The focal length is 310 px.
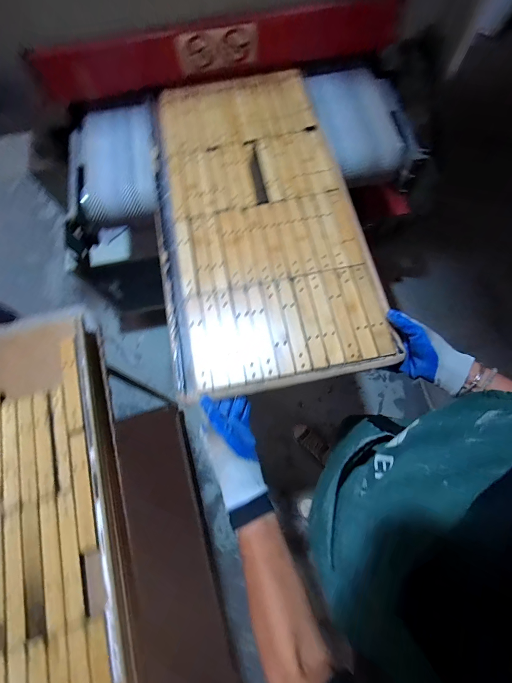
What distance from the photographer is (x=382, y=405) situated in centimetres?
143.3

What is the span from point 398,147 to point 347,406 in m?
1.019

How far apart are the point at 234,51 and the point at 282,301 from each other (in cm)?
66.9

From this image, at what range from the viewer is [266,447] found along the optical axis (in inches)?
52.37

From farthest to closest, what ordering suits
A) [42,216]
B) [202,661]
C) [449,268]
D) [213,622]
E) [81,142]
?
1. [42,216]
2. [449,268]
3. [213,622]
4. [202,661]
5. [81,142]

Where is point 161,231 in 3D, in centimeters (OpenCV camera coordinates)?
(-20.1, -23.5, 65.4)

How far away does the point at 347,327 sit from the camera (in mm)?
553

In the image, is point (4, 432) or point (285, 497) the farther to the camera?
point (285, 497)

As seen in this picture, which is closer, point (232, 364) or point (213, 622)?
point (232, 364)

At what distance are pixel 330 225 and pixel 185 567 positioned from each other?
148.8 cm

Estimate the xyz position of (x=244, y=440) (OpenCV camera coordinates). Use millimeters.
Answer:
(-18, 147, 458)

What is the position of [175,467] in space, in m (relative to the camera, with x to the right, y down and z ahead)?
(-0.452, 0.702, 1.715)

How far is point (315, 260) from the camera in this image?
600 millimetres

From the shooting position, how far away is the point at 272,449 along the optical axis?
1328 millimetres

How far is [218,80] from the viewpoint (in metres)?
0.804

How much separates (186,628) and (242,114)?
66.16 inches

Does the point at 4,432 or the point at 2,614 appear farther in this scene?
the point at 4,432

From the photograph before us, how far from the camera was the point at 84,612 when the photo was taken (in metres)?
0.465

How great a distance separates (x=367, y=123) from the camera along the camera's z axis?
29.64 inches

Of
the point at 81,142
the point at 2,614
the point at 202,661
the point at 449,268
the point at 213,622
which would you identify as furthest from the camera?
the point at 449,268

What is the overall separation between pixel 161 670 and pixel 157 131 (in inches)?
61.67

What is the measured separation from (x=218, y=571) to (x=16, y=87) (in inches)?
64.92

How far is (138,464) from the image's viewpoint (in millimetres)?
1603
